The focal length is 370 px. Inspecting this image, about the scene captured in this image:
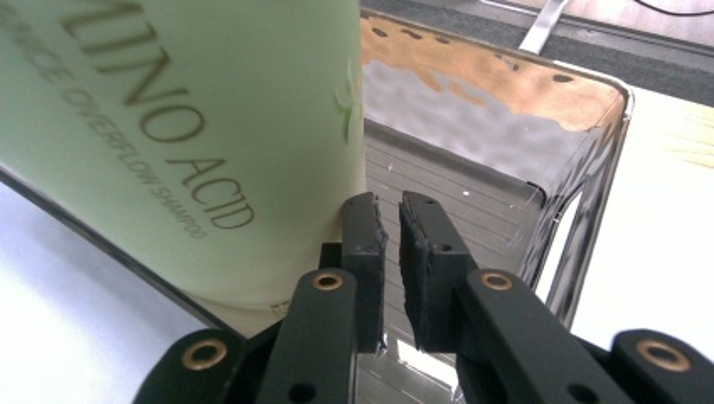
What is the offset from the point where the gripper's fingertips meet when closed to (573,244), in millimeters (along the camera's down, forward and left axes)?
(8, 5, -61)

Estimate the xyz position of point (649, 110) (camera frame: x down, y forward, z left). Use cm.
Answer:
(-6.4, 25.4, -20.5)

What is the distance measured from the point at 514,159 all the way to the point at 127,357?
0.717 feet

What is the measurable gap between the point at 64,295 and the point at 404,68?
0.212m

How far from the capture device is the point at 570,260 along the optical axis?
11.5cm

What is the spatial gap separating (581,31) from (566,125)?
4.665 ft

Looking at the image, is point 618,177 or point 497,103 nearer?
point 497,103

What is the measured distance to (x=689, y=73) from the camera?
3.736ft

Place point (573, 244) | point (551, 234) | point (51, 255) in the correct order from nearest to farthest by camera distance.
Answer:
point (573, 244), point (551, 234), point (51, 255)

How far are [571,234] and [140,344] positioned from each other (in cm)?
19.1

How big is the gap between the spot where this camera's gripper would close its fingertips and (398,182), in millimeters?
103

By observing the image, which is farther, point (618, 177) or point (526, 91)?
point (618, 177)

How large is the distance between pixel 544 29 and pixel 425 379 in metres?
1.426

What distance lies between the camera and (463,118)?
0.649 ft

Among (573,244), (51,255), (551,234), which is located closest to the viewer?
(573,244)

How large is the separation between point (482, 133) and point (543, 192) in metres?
0.047

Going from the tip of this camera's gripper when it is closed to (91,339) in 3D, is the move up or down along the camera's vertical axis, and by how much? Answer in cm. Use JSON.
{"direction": "down", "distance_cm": 6.0}

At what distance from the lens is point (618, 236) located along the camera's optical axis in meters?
0.189

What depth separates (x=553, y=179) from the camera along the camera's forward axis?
0.637 ft

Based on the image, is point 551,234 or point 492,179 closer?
point 551,234

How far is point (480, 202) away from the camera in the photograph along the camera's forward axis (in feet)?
0.666

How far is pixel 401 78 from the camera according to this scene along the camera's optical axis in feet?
0.651

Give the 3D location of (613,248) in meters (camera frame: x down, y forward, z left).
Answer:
(0.024, 0.186, -0.132)

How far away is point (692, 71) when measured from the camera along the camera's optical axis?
1.144 m

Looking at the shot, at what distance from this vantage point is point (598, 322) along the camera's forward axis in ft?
0.549

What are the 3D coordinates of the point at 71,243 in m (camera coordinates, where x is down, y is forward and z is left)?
(0.024, 0.204, 0.160)

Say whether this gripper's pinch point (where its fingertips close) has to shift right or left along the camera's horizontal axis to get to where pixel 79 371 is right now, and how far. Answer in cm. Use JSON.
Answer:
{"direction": "left", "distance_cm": 13.7}
